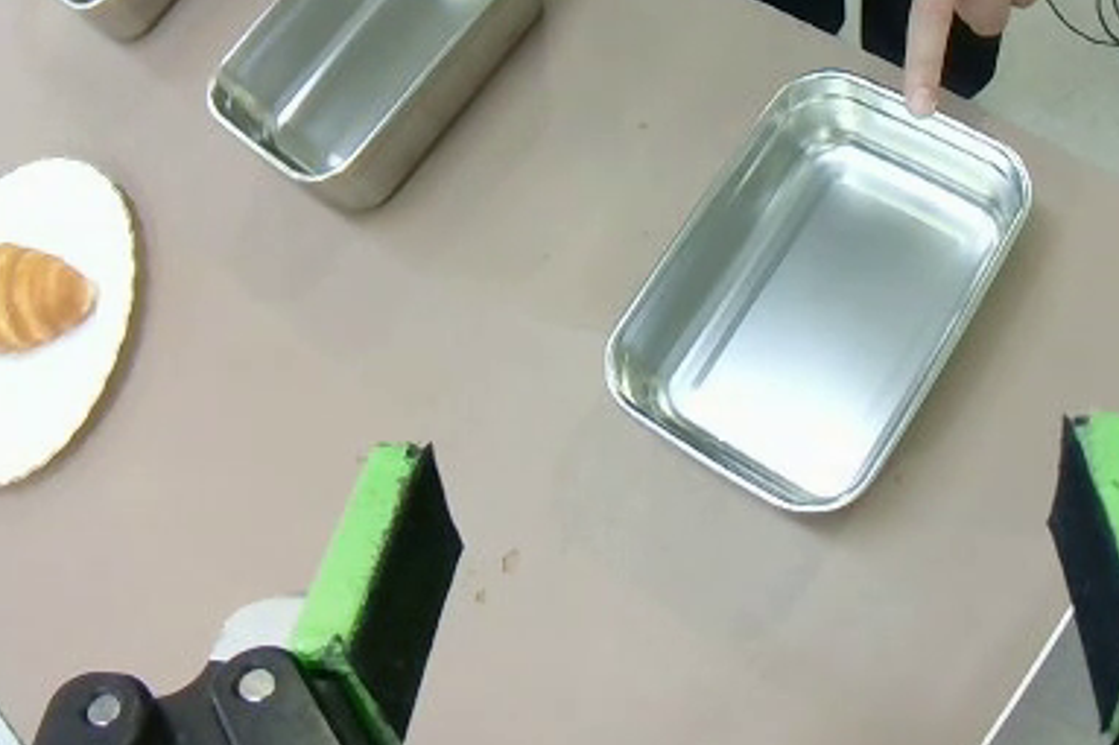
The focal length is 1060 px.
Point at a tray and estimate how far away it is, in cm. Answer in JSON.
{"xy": [799, 316], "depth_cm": 49.4}
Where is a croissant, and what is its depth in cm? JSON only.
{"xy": [21, 296], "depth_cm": 54.2}
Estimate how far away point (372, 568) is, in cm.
10.7
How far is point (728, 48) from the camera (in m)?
0.561
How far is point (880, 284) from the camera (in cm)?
49.4
